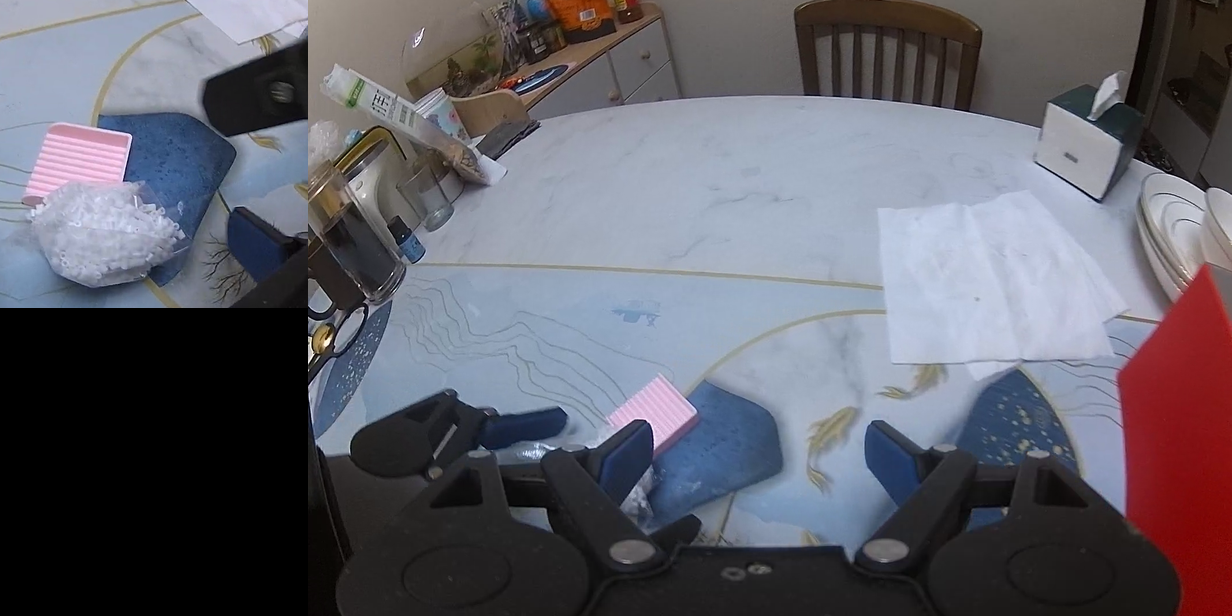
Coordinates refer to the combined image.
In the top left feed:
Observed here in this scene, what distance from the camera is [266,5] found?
297mm

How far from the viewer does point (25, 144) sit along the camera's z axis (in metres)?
0.196

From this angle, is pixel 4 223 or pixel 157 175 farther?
pixel 157 175

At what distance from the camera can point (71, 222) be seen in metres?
0.140

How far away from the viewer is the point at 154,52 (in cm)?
24.8

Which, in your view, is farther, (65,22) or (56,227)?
(65,22)

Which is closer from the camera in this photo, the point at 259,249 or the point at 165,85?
the point at 259,249

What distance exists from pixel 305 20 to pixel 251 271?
9.28 inches

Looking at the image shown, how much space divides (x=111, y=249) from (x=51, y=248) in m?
0.021

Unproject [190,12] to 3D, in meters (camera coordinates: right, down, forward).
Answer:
(0.028, -0.100, 0.280)

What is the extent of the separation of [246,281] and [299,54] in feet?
0.382

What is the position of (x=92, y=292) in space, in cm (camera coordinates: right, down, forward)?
(-2.4, 5.6, 15.7)

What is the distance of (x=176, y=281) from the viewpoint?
6.48 inches

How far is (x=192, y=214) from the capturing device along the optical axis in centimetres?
18.4

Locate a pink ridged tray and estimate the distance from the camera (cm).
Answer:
(80,157), 19.2 cm

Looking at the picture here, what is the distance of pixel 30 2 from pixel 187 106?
140 mm

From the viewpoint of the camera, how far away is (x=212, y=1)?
0.292 metres

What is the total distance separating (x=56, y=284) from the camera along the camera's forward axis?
156 mm
